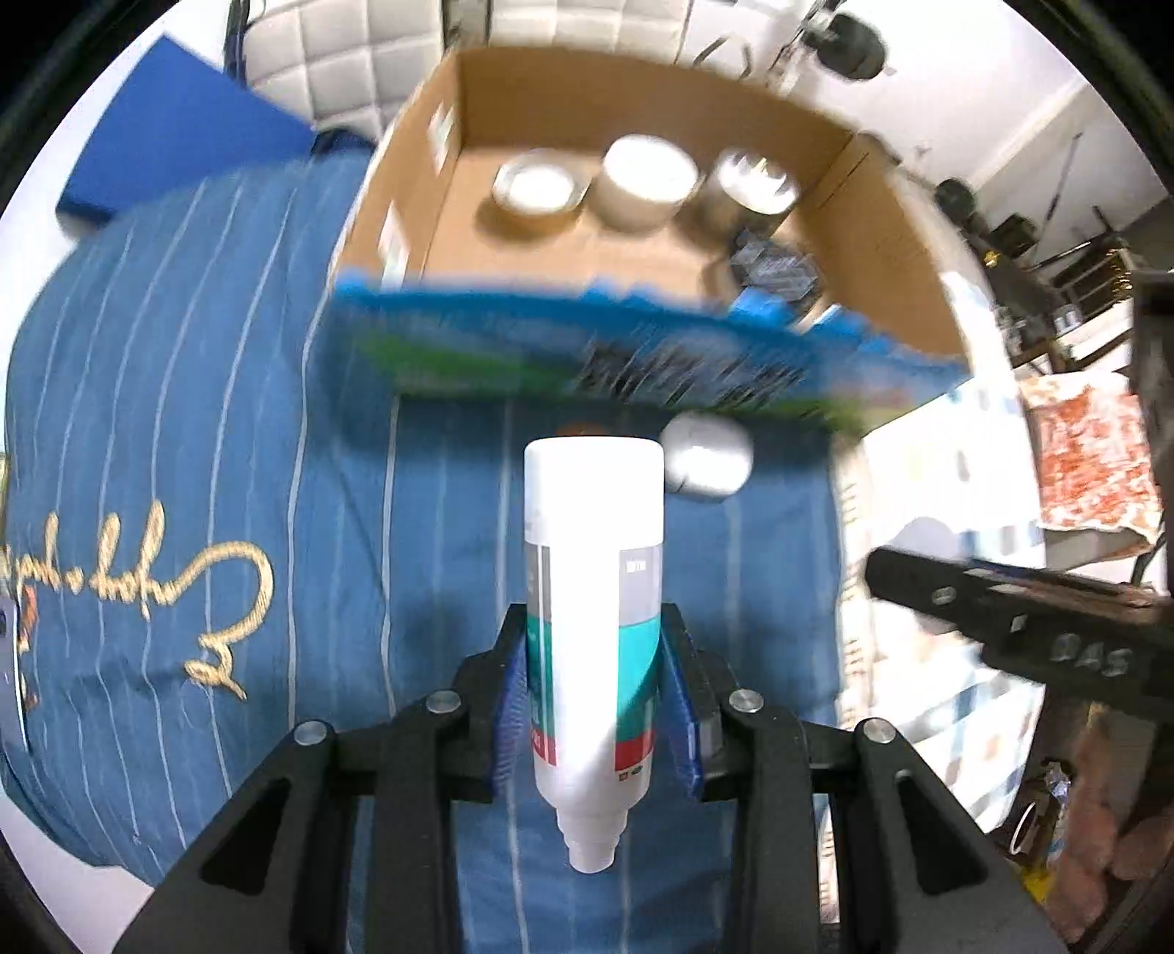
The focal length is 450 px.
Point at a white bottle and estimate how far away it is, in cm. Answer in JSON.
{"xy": [593, 492], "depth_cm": 8.3}
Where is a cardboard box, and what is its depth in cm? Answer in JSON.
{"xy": [422, 216], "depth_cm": 23.2}
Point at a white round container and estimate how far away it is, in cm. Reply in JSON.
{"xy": [646, 180], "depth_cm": 26.4}
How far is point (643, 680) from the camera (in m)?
0.090
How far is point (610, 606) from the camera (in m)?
0.085
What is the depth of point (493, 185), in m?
0.280
